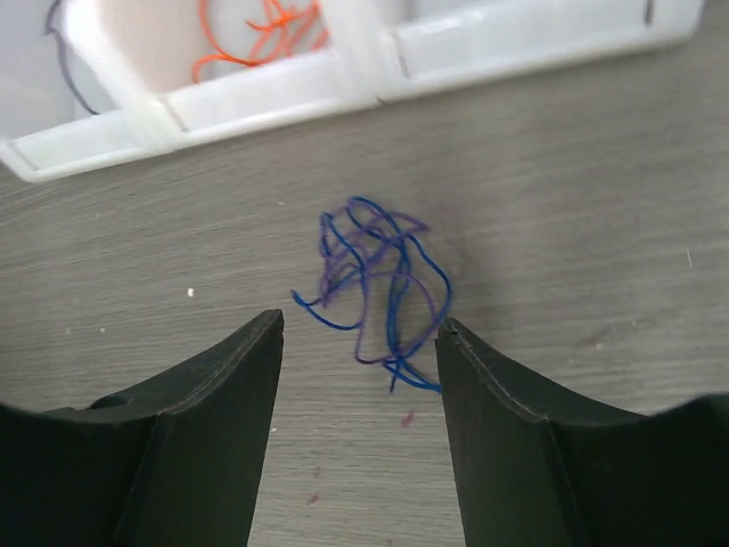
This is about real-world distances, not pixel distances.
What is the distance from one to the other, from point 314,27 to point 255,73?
0.186 feet

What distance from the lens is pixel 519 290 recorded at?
0.664 ft

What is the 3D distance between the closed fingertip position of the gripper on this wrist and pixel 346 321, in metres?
0.085

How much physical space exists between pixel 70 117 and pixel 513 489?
1.154ft

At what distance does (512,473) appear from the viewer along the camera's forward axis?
0.244 feet

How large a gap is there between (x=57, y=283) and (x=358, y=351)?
0.235 metres

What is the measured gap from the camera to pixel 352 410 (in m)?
0.232

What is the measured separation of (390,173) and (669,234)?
12.5cm

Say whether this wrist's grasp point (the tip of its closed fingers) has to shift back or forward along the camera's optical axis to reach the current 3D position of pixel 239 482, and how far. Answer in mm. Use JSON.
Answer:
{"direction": "back", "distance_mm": 47}

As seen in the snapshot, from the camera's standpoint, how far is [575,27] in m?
0.164

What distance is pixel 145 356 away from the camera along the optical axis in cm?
28.5

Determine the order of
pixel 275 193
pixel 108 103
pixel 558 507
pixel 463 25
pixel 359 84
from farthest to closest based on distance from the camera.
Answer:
pixel 108 103 → pixel 275 193 → pixel 359 84 → pixel 463 25 → pixel 558 507

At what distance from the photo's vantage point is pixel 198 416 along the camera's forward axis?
0.252 feet

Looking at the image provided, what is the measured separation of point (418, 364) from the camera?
21.9cm

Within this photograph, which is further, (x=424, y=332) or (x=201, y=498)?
(x=424, y=332)

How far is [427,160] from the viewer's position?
21.8 centimetres

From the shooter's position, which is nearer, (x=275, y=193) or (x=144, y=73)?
(x=144, y=73)

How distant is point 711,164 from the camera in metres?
0.176

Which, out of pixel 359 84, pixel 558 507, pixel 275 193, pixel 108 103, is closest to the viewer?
pixel 558 507

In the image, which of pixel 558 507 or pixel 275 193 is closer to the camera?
pixel 558 507

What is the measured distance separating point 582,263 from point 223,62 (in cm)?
22.1

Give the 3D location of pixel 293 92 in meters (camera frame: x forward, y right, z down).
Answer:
(0.204, -0.033, -0.083)

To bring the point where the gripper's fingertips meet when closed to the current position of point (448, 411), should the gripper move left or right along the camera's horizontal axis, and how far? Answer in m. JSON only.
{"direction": "right", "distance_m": 0.026}

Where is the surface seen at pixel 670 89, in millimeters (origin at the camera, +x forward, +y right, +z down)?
(182, 125, -76)

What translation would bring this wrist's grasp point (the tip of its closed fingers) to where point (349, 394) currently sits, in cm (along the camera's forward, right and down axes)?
(8.3, -0.6, 4.6)

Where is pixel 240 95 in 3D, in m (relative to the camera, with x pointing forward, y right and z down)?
(0.210, -0.059, -0.084)

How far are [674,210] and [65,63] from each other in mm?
373
